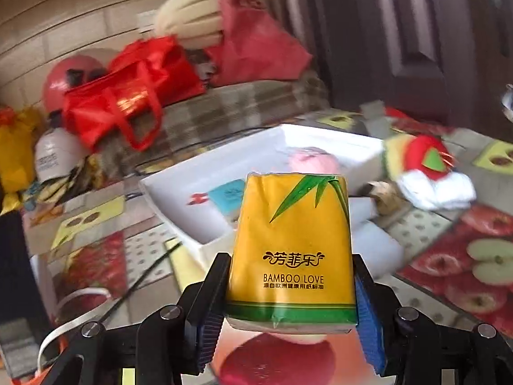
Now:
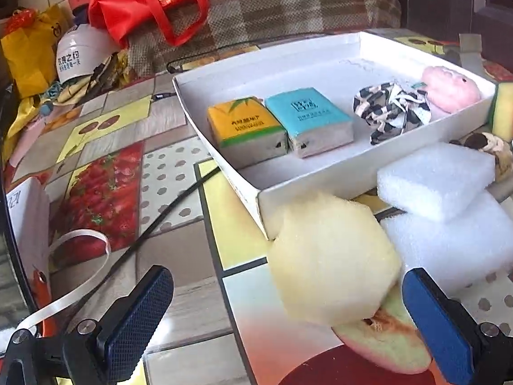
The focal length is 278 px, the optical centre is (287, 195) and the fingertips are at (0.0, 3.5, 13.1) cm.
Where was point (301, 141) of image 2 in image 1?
[232, 217]
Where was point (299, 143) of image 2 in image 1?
[230, 218]
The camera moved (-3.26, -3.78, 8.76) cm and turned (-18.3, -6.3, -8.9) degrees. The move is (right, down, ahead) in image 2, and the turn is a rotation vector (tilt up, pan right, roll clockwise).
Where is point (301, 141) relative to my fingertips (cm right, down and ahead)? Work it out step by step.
Same point in image 1: (232, 217)
Lens distortion: small
Without the rotation = (232, 217) rotated by (18.3, 6.3, 8.9) degrees = (266, 121)
Parallax in x = 266 - 301 = -35 px
Pixels from centre = 266 - 287 = -21 px
Depth = (focal length * move right - pixels from centre * move ahead) / parallax = (278 * (-3.26) - (-21) * 8.76) / (-35) = (-906.28 - (-183.96)) / (-35) = -722.32 / (-35) = 20.6 cm
Right of the camera = (x - centre x) * depth / focal length = (301 - 287) * 20.6 / 278 = 1.0 cm
Down from the camera = (y - centre y) * depth / focal length = (141 - 195) * 20.6 / 278 = -4.0 cm
Offset = (right, down, depth) - fingertips = (1.0, -4.0, 20.6) - (0.0, 3.5, 13.1) = (1.0, -7.5, 7.5) cm
Is that point where the fingertips would close? no
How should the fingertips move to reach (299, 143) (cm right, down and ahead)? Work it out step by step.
Same point in image 1: (230, 218)
Lens distortion: small
Without the rotation = (230, 218) rotated by (18.3, 6.3, 8.9) degrees = (264, 122)
Parallax in x = 264 - 299 = -35 px
Pixels from centre = 264 - 287 = -23 px
Depth = (focal length * move right - pixels from centre * move ahead) / parallax = (278 * (-3.26) - (-23) * 8.76) / (-35) = (-906.28 - (-201.48)) / (-35) = -704.8 / (-35) = 20.1 cm
Right of the camera = (x - centre x) * depth / focal length = (299 - 287) * 20.1 / 278 = 0.9 cm
Down from the camera = (y - centre y) * depth / focal length = (143 - 195) * 20.1 / 278 = -3.8 cm
Offset = (right, down, depth) - fingertips = (0.9, -3.8, 20.1) - (0.0, 3.5, 13.1) = (0.9, -7.3, 7.0) cm
Is that point where the fingertips would close? no
